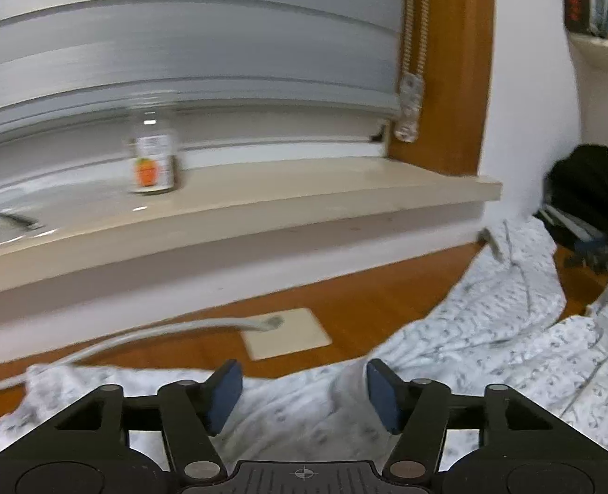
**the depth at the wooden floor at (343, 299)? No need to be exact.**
35cm

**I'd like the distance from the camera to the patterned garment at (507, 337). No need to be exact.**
28cm

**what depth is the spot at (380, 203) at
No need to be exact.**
33cm

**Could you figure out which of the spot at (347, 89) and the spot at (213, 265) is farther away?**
the spot at (347, 89)

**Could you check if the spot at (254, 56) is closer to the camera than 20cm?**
no

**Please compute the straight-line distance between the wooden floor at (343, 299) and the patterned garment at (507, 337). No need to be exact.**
17cm

